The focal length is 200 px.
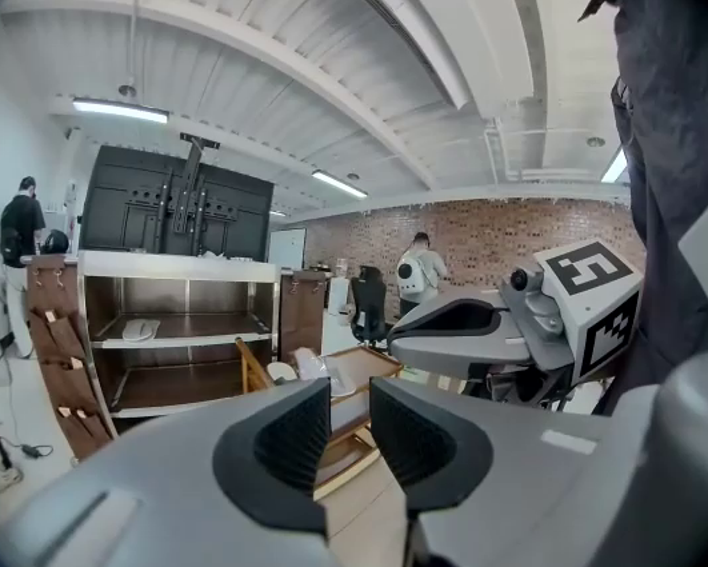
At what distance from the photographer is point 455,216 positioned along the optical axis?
3208 mm

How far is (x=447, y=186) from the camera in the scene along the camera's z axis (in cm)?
333.7

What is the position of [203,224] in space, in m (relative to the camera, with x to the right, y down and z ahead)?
(-0.934, -0.365, 1.047)

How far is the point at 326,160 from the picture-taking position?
3.201 metres

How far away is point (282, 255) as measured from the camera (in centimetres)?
368.6

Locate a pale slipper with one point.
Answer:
(138, 331)

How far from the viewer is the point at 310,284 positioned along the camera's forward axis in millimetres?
951

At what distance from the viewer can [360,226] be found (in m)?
4.612

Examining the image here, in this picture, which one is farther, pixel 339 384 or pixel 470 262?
pixel 470 262

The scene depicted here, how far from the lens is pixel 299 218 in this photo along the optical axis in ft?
19.252

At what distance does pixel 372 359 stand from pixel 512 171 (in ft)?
10.739

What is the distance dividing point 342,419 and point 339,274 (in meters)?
4.169

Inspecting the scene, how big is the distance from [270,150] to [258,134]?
44.1 cm

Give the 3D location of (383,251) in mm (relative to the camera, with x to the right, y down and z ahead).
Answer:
(612, -669, 4127)

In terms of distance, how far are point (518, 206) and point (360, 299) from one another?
113.42 inches

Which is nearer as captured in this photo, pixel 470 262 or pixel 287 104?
pixel 287 104

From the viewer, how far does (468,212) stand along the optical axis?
305.6 centimetres

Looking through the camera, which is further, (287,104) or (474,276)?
(474,276)
